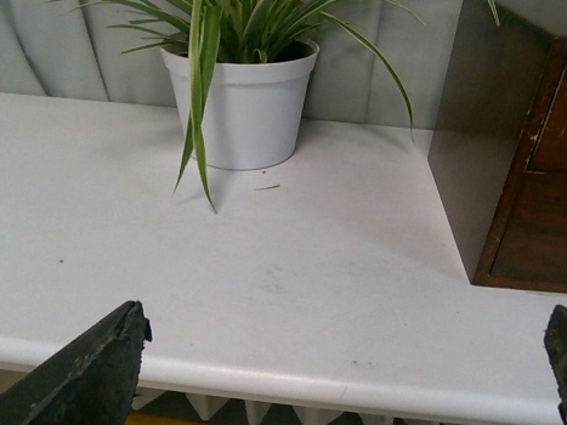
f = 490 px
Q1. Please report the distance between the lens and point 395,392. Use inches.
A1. 12.6 inches

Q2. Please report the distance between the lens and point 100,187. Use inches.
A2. 20.9 inches

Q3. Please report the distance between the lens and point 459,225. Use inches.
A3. 18.3 inches

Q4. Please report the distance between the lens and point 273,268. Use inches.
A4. 16.8 inches

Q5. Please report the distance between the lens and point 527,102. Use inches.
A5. 13.1 inches

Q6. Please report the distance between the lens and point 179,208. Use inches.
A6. 19.8 inches

